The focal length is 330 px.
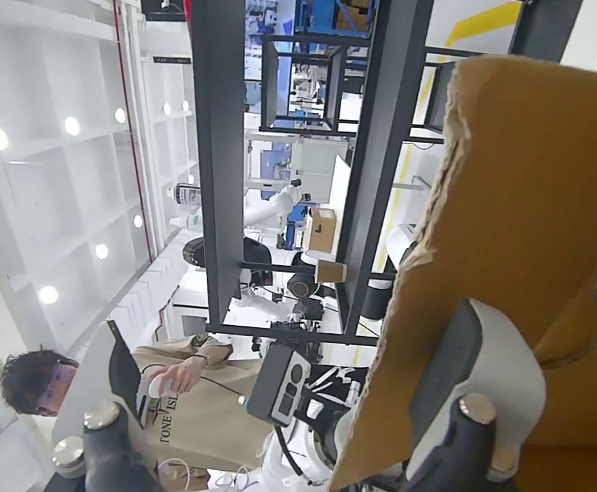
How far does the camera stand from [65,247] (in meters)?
4.022

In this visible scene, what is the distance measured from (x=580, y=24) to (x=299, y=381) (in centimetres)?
50.0

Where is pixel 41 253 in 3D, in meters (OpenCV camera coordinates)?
(-2.990, 0.088, 3.767)

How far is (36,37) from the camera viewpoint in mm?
3631

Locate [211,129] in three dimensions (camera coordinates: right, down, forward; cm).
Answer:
(-15.1, -19.6, 58.4)

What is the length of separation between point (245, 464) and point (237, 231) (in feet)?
1.832

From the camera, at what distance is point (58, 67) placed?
3977 millimetres

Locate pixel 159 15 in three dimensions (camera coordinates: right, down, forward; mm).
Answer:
(-1126, -1861, 2780)

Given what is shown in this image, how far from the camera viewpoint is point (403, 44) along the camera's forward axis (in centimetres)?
54.5

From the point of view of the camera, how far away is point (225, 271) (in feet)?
2.420

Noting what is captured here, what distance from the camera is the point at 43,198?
3.806 meters

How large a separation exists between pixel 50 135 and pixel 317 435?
488.5 centimetres

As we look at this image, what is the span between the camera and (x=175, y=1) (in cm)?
270.9

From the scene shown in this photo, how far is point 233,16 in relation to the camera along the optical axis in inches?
26.11

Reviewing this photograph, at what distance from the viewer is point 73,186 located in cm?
426.1

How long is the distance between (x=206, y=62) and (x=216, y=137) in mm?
120

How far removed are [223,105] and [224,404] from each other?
0.703 m
